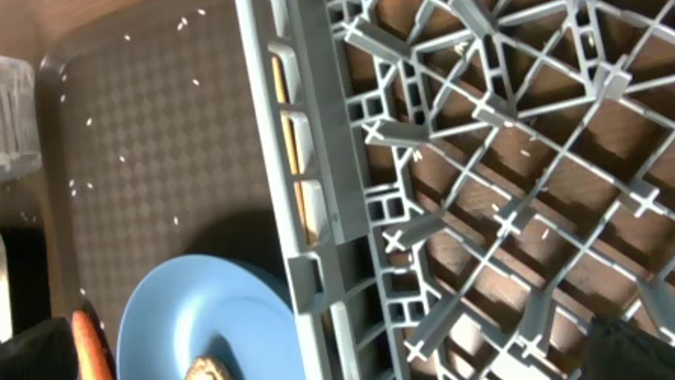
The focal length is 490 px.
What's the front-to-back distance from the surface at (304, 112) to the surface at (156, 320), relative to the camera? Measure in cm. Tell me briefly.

11.3 centimeters more distance.

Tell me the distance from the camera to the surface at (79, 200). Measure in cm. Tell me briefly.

Somewhere near 46.9 centimeters.

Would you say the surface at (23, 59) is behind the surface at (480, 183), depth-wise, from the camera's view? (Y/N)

Y

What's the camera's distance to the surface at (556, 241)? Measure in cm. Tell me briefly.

Depth: 28.7 centimeters.

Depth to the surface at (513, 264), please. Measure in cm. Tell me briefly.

Roughly 29.9 centimeters.

